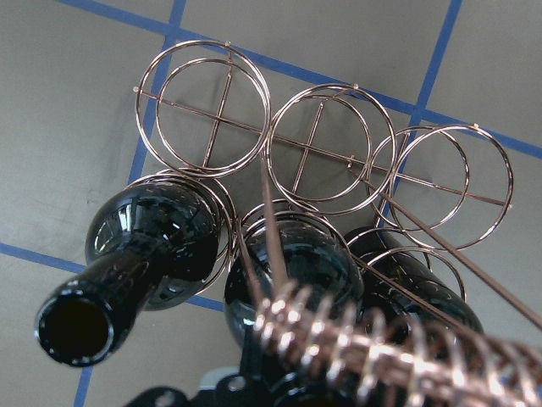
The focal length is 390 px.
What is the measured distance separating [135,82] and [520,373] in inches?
13.64

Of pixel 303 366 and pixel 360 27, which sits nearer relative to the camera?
pixel 303 366

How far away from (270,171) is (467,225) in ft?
0.684

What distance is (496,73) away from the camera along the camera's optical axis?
362mm

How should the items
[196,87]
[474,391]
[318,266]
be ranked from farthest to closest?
[196,87] > [318,266] > [474,391]

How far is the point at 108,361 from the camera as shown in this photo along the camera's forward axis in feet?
1.311

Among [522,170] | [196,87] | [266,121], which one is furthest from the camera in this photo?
[522,170]

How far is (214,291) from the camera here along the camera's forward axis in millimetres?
390

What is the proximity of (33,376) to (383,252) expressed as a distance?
0.374 metres

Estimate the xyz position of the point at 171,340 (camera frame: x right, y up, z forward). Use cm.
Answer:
(-10.6, -14.1, 39.8)

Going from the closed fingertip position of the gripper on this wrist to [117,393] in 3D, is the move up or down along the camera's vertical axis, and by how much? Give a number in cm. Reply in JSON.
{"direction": "down", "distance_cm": 14.0}

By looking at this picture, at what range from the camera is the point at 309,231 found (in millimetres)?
197

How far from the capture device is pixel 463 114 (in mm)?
368

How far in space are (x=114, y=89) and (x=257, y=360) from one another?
30.3cm

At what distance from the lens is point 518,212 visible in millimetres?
388

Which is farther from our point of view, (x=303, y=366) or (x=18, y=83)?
(x=18, y=83)

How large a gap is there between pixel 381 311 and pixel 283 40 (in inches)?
9.81

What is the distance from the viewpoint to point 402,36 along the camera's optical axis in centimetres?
35.3

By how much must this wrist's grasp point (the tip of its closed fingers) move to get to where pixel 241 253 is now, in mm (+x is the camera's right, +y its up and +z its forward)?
(-28, 34, 31)

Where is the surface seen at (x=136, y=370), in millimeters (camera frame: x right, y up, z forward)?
(-144, -175, 403)

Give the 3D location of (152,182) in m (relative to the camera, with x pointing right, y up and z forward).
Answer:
(-0.070, 0.011, 0.224)

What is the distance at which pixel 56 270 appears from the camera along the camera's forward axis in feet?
1.247

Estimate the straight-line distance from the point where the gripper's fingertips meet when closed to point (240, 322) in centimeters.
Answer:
2.9

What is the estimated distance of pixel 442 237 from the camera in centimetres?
38.7

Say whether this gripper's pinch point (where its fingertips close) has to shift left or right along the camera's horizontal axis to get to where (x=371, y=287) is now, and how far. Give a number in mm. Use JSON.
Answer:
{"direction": "right", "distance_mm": 49}

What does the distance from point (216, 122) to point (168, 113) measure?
0.044 m

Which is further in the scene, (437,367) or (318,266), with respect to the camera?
(318,266)
